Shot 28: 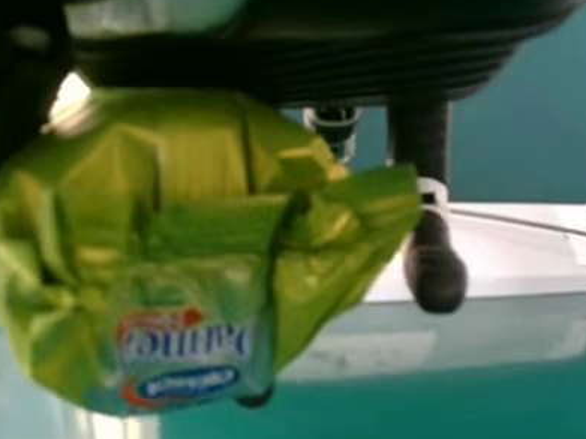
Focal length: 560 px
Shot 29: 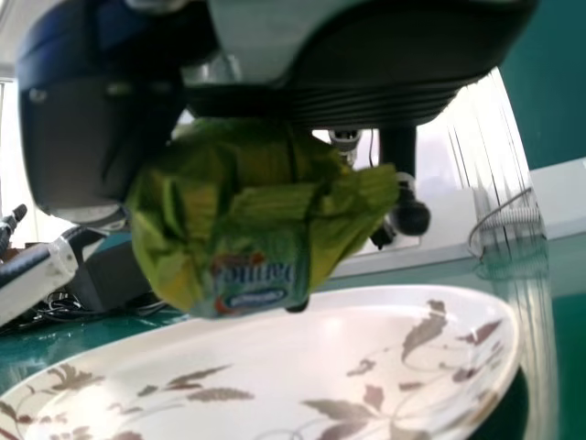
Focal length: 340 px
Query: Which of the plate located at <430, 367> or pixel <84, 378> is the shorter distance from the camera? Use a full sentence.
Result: Between the plate located at <430, 367> and pixel <84, 378>, the one closer to the camera is the plate located at <430, 367>.
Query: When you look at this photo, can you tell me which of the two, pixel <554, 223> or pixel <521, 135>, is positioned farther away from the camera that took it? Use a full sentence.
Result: Measured from the camera, the farther of pixel <554, 223> and pixel <521, 135> is pixel <521, 135>.
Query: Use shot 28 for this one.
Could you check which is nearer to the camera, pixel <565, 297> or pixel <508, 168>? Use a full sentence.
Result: Between pixel <565, 297> and pixel <508, 168>, the lens is nearest to pixel <565, 297>.
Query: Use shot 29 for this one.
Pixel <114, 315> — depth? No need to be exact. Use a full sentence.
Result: Seen from the camera, pixel <114, 315> lies at a depth of 57 cm.
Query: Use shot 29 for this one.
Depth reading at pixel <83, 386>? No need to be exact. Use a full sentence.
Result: The range from the camera to pixel <83, 386> is 18 cm.
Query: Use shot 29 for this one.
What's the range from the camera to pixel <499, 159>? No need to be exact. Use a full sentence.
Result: The camera sees pixel <499, 159> at a depth of 52 cm.
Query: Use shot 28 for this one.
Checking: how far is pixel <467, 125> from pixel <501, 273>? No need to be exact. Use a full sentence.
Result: The real-world distance between pixel <467, 125> and pixel <501, 273> is approximately 20 cm.
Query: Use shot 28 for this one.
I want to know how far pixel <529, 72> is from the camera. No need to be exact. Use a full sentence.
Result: From the lens, pixel <529, 72> is about 68 cm away.
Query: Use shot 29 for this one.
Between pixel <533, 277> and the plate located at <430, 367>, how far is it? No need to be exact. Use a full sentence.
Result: The Euclidean distance from the plate located at <430, 367> to pixel <533, 277> measures 20 cm.
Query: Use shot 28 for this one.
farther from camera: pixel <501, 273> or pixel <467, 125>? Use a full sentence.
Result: Of the pair pixel <501, 273> and pixel <467, 125>, the one farther out is pixel <467, 125>.
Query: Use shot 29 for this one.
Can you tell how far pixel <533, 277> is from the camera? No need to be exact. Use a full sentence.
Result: Along the camera's viewing axis, pixel <533, 277> is 27 cm out.
